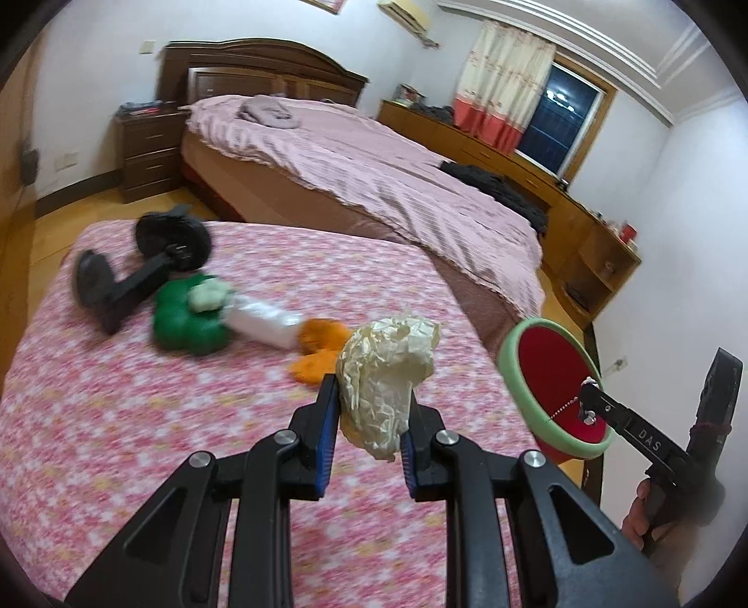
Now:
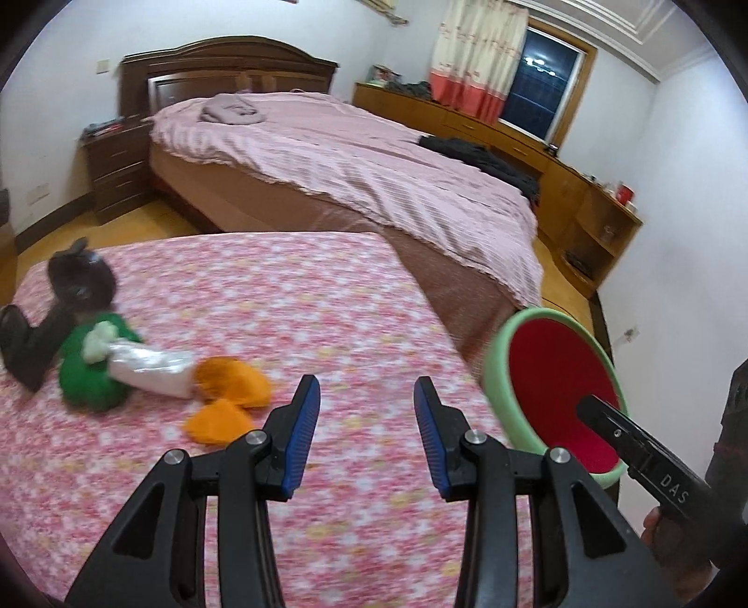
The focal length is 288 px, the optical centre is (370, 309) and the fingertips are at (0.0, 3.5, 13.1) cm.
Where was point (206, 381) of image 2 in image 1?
[309, 336]
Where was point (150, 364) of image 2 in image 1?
[268, 316]
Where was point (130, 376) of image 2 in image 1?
[246, 324]
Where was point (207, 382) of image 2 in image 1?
[311, 336]
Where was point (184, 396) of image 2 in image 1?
[286, 347]
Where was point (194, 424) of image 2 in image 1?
[299, 367]
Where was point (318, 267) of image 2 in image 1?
[378, 266]
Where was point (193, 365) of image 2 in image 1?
[303, 321]
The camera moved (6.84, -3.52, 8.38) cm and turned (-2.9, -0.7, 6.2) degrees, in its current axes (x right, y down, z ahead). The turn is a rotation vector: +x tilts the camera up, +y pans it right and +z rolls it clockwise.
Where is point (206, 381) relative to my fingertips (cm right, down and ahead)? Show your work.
Match in image 1: (309, 336)
Lens distortion: too large to triangulate
Depth ≈ 17.8 cm
Right of the camera ≈ -11.9 cm
Down from the camera ≈ 5.2 cm
From the fingertips = (right, down, depth) - fingertips = (-11.9, 5.2, 17.8) - (0.0, 3.5, 13.1) = (-11.9, 1.7, 4.7) cm
Between the fingers? no
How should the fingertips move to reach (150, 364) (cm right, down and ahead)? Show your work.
Match in image 1: (268, 316)
Lens distortion: too large to triangulate
Depth ≈ 15.2 cm
Right of the camera ≈ -15.1 cm
Down from the camera ≈ 3.8 cm
From the fingertips = (right, down, depth) - fingertips = (-15.1, 3.8, 15.2) - (0.0, 3.5, 13.1) = (-15.1, 0.3, 2.1) cm
Between the fingers? no
